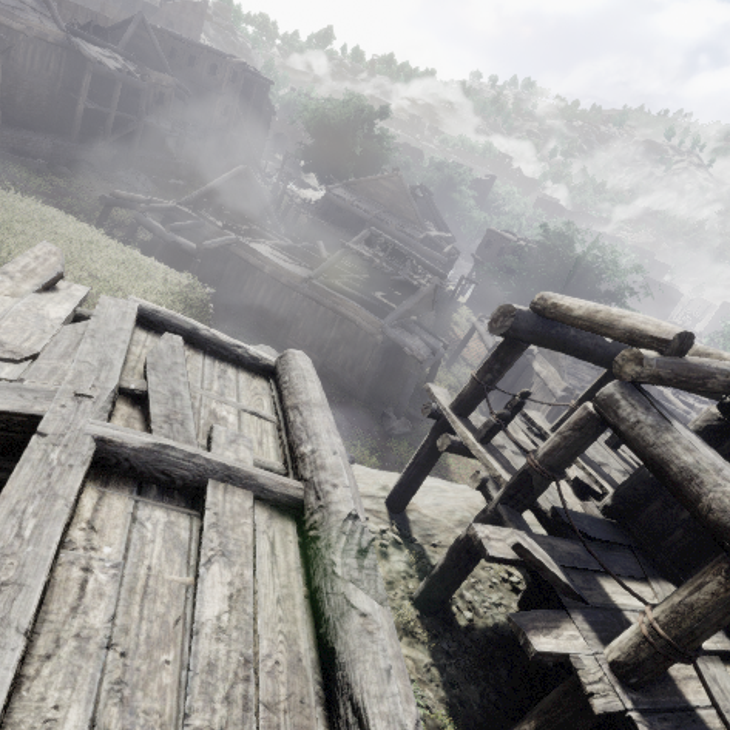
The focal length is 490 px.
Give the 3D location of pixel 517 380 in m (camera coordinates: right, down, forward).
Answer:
(8.56, 0.80, 28.60)

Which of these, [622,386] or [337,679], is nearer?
[337,679]

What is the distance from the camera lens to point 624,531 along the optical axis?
7.85 m

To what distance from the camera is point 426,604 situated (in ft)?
26.7

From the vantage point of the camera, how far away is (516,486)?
7.13m

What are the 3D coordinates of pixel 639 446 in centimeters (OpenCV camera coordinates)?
(299, 88, 566)

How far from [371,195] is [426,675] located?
39118mm

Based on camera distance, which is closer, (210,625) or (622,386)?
(210,625)

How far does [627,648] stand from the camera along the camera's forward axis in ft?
17.2

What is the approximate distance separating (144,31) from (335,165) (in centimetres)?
2152

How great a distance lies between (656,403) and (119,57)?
37.5m

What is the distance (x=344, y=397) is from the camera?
23.1 metres

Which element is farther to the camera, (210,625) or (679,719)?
(679,719)

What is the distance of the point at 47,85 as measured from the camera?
28.3 m

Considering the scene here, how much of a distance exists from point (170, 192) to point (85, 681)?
38693mm

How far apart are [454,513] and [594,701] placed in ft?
19.7

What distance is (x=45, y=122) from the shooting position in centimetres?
2948

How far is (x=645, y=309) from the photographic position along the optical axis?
81339 mm

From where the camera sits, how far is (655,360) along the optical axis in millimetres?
5960

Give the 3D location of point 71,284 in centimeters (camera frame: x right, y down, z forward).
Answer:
(-386, -106, 622)

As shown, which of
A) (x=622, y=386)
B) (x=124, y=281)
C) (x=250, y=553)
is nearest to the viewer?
(x=250, y=553)

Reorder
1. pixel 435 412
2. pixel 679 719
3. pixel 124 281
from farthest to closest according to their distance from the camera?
pixel 124 281, pixel 435 412, pixel 679 719

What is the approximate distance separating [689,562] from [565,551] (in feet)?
6.10
